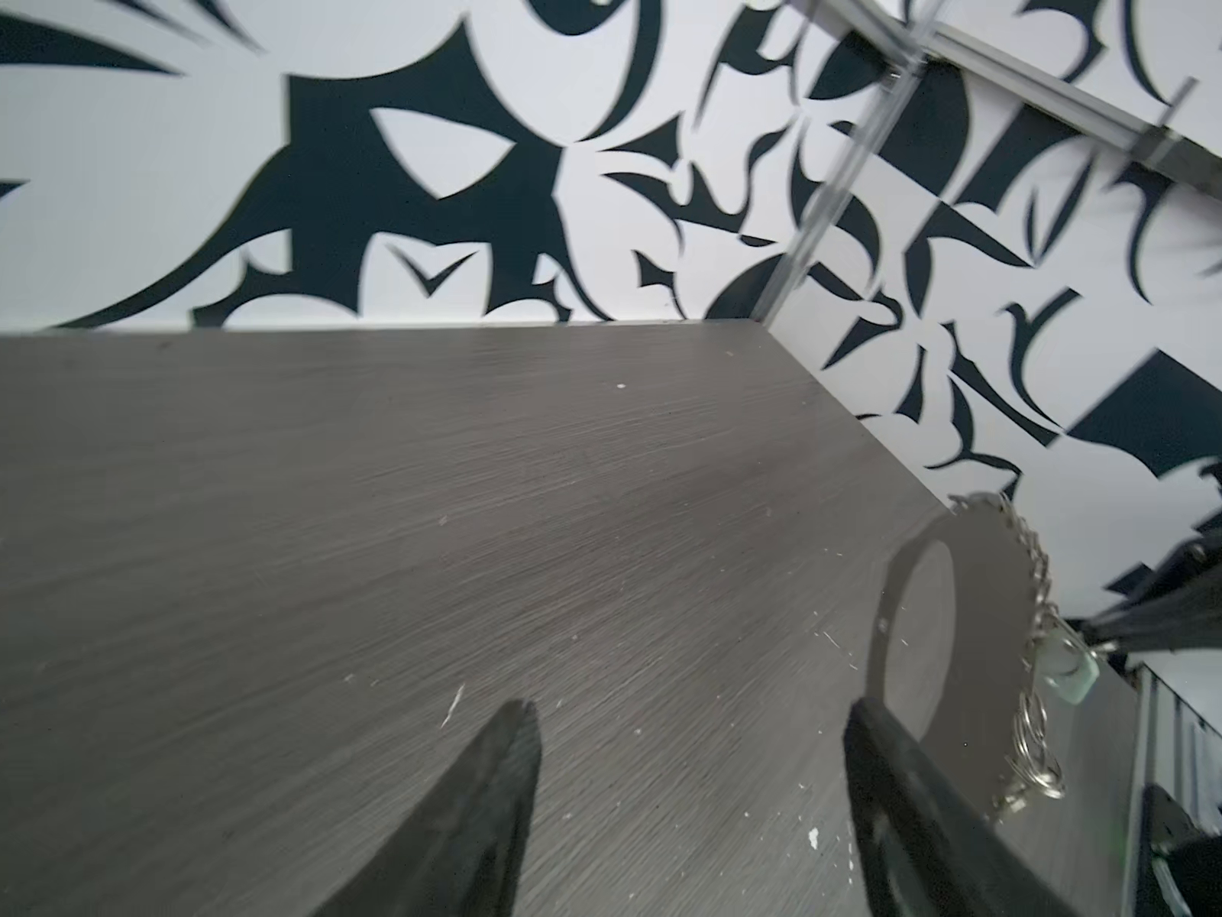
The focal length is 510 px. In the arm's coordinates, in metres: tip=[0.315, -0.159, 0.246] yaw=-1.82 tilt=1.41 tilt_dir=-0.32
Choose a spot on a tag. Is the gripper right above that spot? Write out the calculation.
Tag: at (1074, 678)
Where the gripper would land: below the picture
Gap right in the picture ≈ 0.188 m
Gap up in the picture ≈ 0.067 m
Picture right, in the arm's axes = (cos(yaw), sin(yaw)) = (cos(-1.82), sin(-1.82)) = (-0.247, -0.969)
Picture up, in the arm's axes = (-sin(yaw), cos(yaw)) = (0.969, -0.247)
Move = gap right * picture right + gap up * picture up = 0.188 * (-0.247, -0.969) + 0.067 * (0.969, -0.247) = (0.018, -0.199) m
Target = tip + move = (0.315, -0.159) + (0.018, -0.199) = (0.333, -0.358) m
Distance to move = sqrt(0.018^2 + (-0.199)^2) = 0.200 m
Lined up (within 0.02 m)? 0.200 >= 0.02, so no
